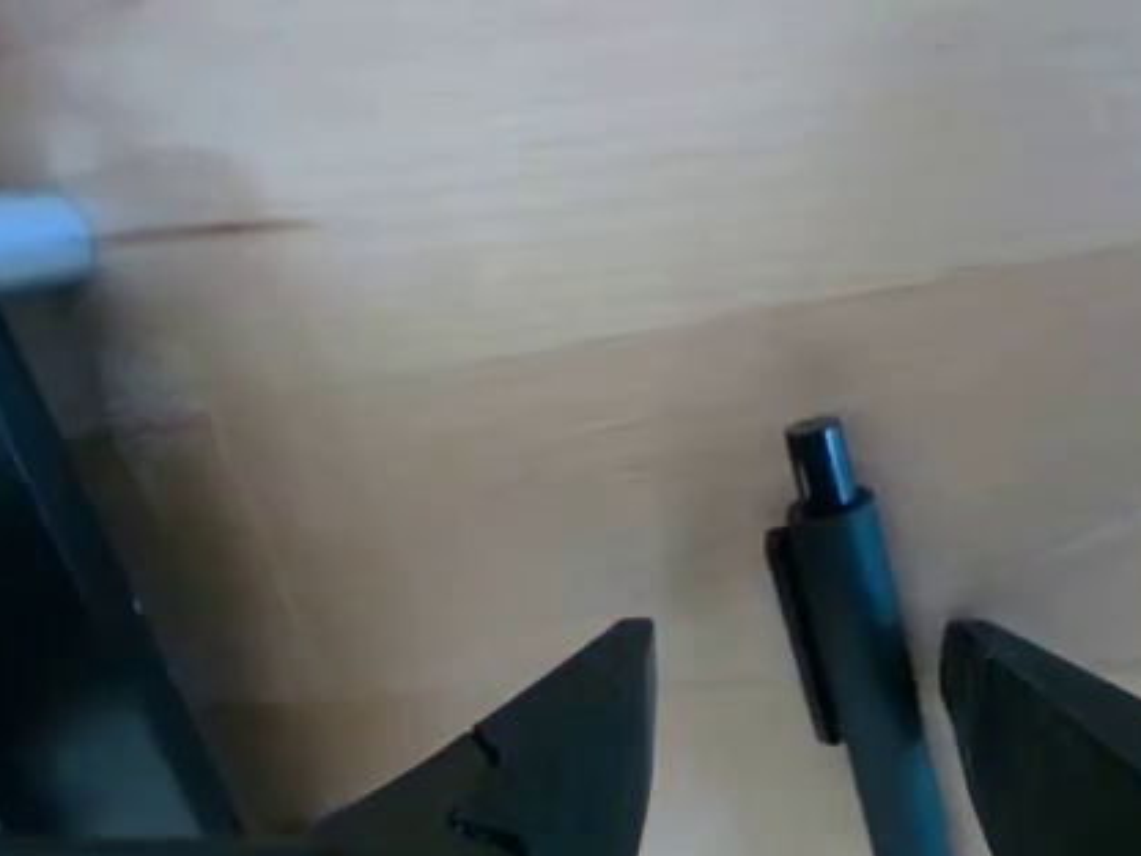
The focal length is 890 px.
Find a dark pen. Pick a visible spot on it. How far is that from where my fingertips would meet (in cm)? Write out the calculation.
Where the fingertips would meet: at (783, 657), depth ≈ 11.0 cm
Dark pen: at (862, 684), depth ≈ 9.9 cm
Forward = object depth - fingertip depth = 9.9 - 11.0 = -1.1 cm
Right of the fingertips ≈ 0.8 cm
Down from the fingertips ≈ 0.1 cm
Distance = sqrt(forward^2 + right^2 + down^2) = sqrt((-1.1)^2 + 0.8^2 + 0.1^2) = 1.4 cm
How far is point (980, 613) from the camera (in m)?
0.096
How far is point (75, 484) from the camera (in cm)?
10.1
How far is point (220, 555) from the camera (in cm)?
11.3
